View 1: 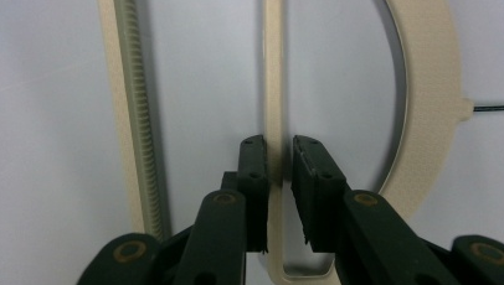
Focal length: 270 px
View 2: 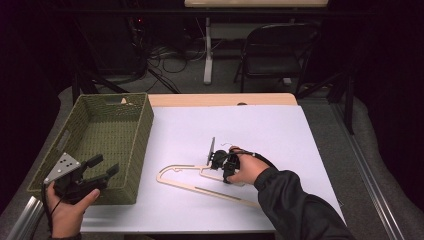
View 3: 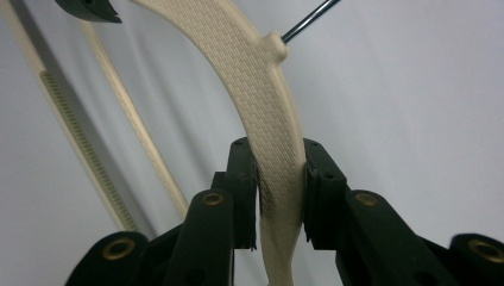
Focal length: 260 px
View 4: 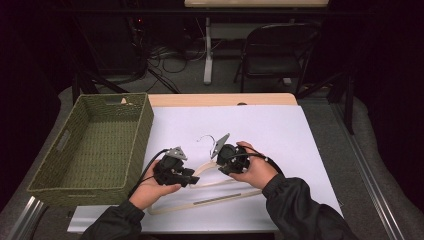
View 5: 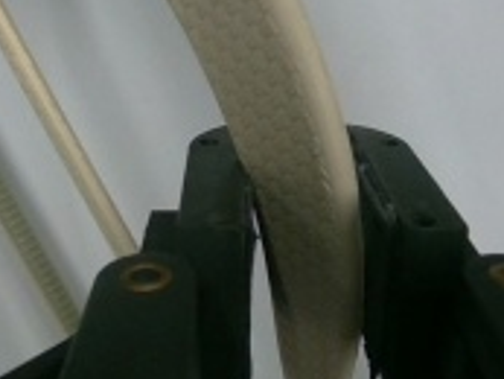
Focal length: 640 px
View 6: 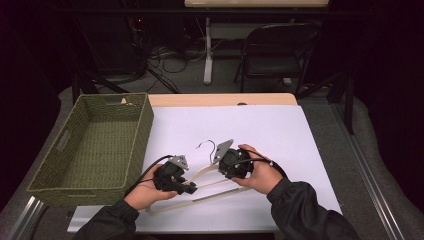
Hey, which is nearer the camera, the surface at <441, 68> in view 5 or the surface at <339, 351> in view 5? The surface at <339, 351> in view 5.
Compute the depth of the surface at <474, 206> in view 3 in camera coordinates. Approx. 19.1 centimeters.
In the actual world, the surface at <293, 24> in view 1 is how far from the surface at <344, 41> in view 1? Approx. 2.0 centimeters.
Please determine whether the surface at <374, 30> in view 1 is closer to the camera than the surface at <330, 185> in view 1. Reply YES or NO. NO.
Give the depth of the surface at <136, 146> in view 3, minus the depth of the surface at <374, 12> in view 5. -5.3 centimeters.
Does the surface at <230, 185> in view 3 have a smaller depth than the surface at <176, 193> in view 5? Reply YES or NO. YES.
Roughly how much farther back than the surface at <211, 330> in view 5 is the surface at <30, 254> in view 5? Approx. 10.0 centimeters.
